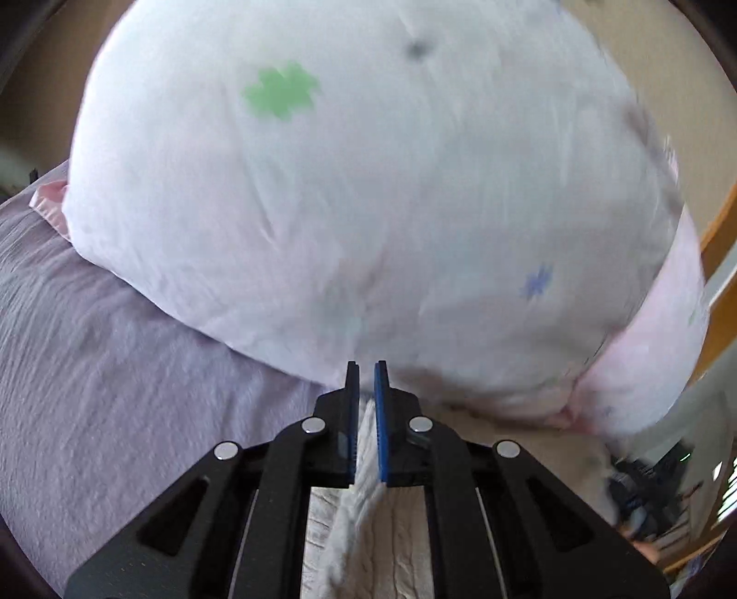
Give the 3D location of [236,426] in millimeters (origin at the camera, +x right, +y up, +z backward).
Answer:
(-69, -68, -129)

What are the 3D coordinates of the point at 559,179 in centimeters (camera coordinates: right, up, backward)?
(8.8, 5.4, -10.0)

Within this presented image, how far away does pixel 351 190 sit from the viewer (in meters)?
0.099

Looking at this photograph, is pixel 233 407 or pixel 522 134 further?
pixel 233 407

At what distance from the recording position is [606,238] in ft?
0.384

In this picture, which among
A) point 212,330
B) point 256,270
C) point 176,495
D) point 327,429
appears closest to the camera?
point 176,495

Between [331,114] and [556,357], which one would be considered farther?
[556,357]

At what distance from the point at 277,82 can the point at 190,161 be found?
0.045 m

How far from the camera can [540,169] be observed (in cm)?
9.8

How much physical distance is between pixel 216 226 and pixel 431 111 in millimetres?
93

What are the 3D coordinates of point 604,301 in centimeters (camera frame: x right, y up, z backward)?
(16.1, -0.2, -14.4)

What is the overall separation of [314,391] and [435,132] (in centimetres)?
15.4

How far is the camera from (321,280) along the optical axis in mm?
113

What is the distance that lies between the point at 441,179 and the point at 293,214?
0.058 meters

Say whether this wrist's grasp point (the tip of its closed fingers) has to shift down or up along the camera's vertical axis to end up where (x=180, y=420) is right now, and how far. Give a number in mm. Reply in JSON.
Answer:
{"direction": "down", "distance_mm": 28}

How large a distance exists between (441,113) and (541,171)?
5.2cm

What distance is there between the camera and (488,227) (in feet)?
0.364

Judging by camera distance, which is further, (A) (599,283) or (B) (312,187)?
(A) (599,283)

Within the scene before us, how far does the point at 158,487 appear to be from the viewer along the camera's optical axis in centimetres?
8.3

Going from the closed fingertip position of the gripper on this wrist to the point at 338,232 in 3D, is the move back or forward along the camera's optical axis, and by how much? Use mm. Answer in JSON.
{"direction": "back", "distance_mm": 26}

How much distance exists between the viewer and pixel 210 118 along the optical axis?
8.0 centimetres

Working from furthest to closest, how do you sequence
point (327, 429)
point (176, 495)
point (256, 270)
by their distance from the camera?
point (256, 270) → point (327, 429) → point (176, 495)

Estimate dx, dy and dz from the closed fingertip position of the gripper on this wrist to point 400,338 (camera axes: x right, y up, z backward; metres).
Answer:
(0.017, 0.015, -0.008)

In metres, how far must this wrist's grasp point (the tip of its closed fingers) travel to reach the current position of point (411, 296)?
0.041

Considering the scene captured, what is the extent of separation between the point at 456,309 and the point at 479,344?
32 millimetres

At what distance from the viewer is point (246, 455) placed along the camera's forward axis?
66 millimetres

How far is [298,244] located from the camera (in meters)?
0.104
